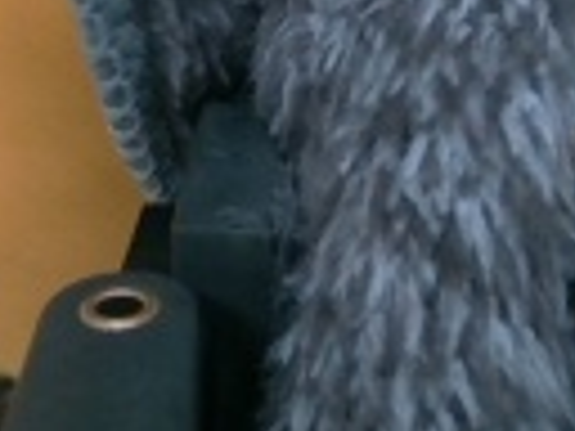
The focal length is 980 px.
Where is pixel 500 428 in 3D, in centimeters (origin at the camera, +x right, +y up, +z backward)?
(1.5, -1.4, -6.9)

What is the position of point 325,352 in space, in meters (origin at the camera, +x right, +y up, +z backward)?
(0.003, -0.010, -0.073)

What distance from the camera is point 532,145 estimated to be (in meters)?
0.07

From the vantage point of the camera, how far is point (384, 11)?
0.08 metres

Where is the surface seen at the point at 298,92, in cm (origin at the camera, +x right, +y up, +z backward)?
(0.1, 1.1, -8.5)

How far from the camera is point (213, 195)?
0.08 meters

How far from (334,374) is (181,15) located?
40 mm

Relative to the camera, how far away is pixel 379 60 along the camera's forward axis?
79mm

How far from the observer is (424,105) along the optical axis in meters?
0.07

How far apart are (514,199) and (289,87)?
0.02 m

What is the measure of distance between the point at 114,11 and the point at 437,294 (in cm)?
4.0

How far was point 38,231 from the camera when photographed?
0.10 meters

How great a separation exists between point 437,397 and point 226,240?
20 millimetres

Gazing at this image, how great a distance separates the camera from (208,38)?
95mm

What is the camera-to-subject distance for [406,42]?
7.8cm

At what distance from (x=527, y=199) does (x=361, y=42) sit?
0.02 meters

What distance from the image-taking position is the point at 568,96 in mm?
77

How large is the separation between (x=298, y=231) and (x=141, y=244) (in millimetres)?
18
